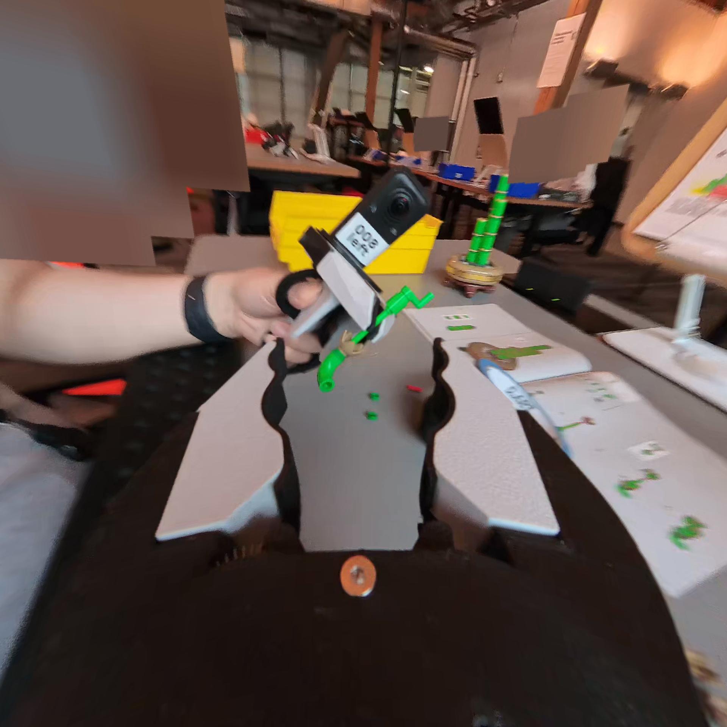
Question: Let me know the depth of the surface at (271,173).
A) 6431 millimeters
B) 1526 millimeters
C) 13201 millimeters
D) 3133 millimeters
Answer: B)

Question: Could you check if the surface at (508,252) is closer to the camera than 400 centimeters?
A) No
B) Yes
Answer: B)

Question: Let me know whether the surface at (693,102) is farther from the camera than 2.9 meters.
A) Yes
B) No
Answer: A)

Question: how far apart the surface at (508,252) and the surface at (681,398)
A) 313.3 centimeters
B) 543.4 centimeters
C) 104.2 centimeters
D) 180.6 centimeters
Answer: A)

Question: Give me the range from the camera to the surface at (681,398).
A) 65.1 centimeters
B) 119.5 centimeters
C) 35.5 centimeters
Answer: C)

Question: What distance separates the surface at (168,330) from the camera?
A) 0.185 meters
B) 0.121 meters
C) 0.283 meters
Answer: C)

